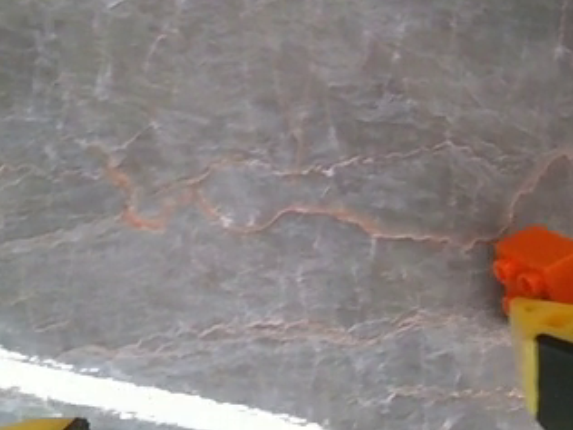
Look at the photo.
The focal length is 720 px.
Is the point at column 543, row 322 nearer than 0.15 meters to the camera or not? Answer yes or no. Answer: no
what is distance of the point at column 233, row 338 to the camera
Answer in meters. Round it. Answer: 0.25 meters
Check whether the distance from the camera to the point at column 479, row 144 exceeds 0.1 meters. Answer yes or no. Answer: yes
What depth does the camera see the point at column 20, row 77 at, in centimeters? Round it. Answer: 21 centimeters
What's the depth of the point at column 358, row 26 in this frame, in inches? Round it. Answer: 10 inches
